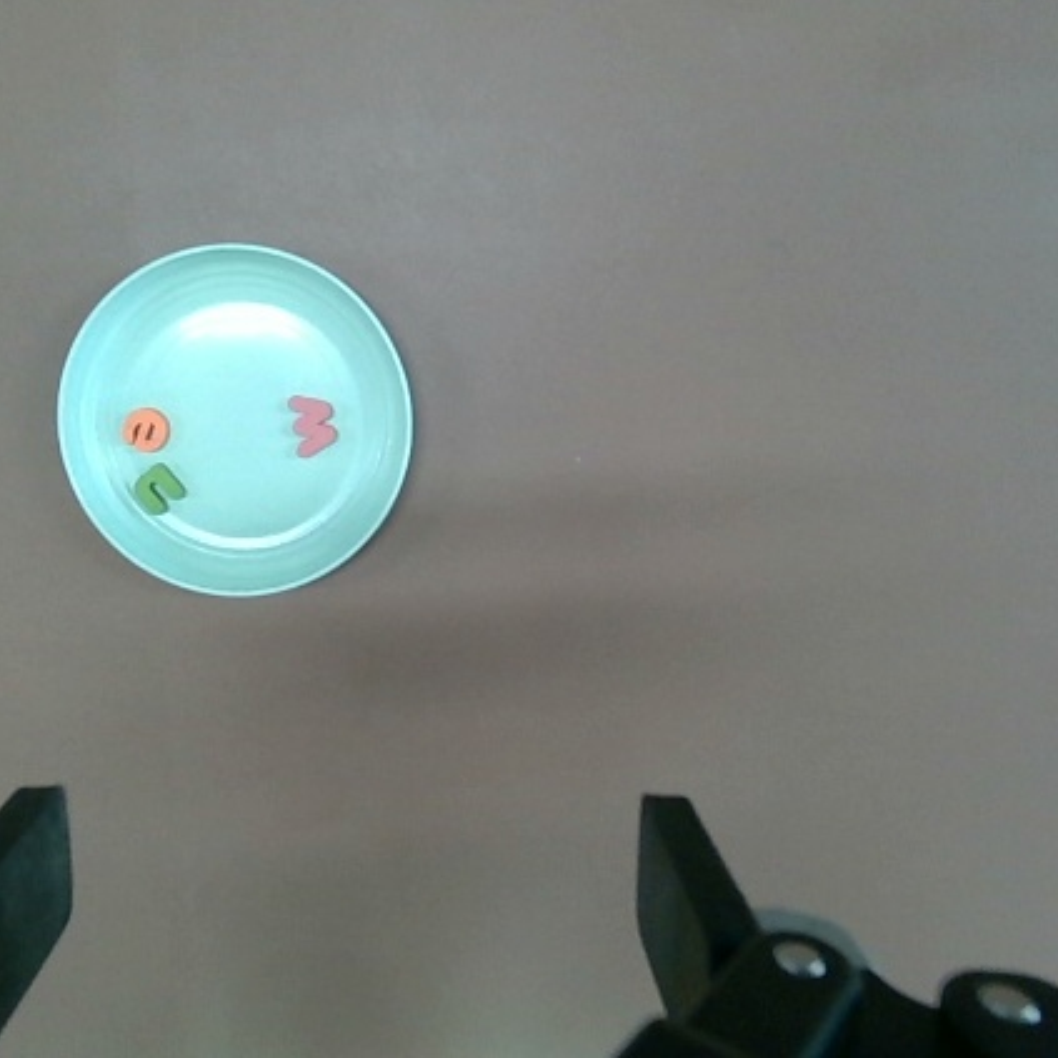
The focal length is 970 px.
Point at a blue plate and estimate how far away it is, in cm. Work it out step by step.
Location: (233, 388)
Edges: (58, 420), (411, 420)
Size in the image = 411 - 58 = 353 px
Physical size ~ 19.7 cm
Depth = focal length * physical size / size in the image = 970 * 19.7 / 353 = 54.1 cm
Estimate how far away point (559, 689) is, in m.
0.585
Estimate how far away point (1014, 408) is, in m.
0.560
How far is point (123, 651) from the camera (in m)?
0.585
